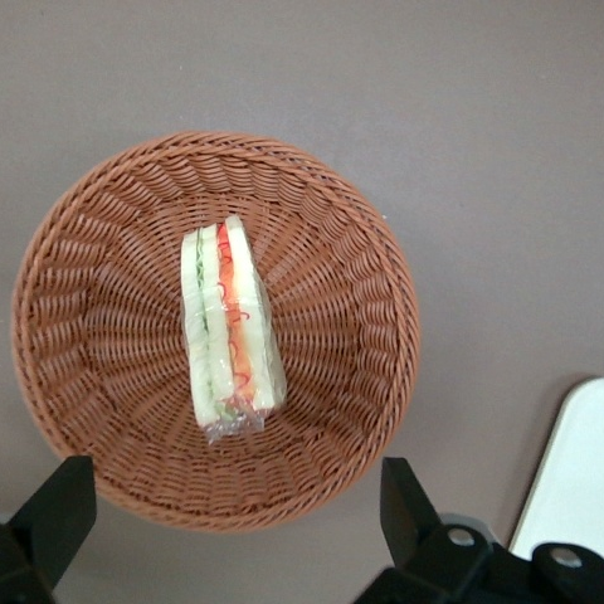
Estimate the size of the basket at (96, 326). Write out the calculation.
Physical span ~ 28.9 cm
Opposite edges: (13, 332), (418, 332)
Span in the image = 418 - 13 = 405 px
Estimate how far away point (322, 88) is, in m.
0.372
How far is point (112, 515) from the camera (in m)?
0.428
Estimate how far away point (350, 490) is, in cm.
42.3
